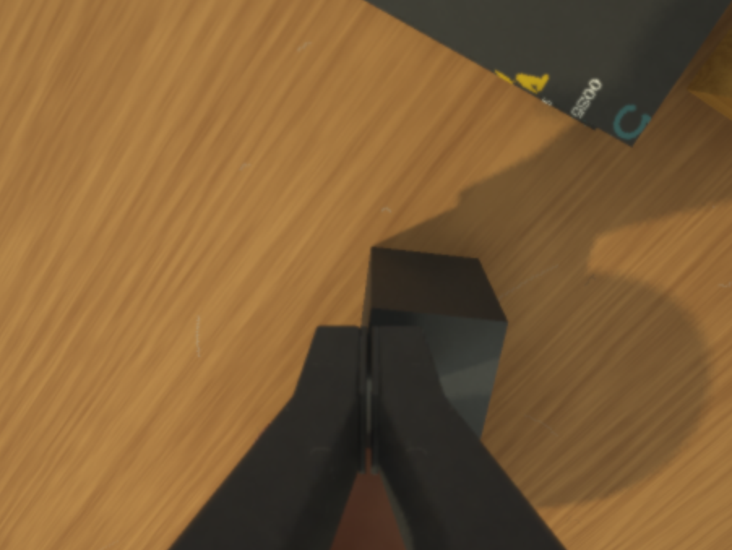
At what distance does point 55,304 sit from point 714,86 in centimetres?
17.8

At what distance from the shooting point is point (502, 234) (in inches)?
6.06

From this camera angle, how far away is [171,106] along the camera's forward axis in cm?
14.1

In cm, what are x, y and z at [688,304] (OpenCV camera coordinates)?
(9.2, 0.8, 16.2)

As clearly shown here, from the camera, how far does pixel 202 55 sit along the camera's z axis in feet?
0.448

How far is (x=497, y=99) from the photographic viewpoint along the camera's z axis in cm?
14.0

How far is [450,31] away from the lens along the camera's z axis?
0.113 m

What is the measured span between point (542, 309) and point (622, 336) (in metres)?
0.026

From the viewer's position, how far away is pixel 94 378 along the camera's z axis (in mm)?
173

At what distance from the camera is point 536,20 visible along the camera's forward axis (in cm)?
11.2

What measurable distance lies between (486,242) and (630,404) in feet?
0.236

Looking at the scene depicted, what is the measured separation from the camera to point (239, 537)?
0.070 m

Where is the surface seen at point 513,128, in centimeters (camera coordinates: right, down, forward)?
(3.7, -3.7, 14.3)
